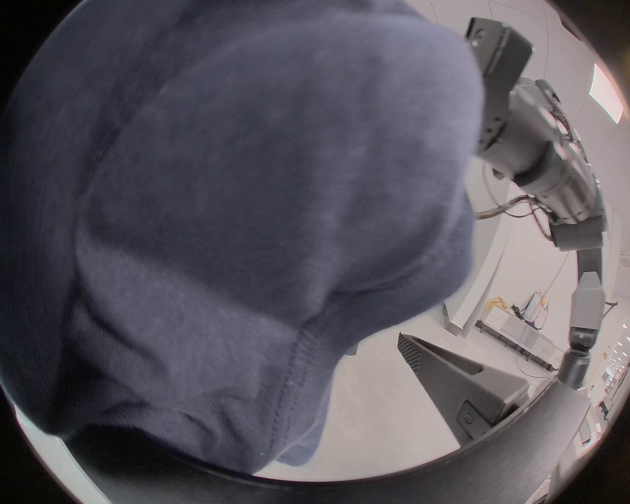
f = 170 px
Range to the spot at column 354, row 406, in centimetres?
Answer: 43.3 centimetres.
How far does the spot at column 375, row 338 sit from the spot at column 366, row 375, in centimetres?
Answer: 31.1 centimetres.
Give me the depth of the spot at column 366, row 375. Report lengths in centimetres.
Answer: 58.7 centimetres.
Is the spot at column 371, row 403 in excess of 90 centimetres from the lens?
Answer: No.
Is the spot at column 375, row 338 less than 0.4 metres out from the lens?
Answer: No.
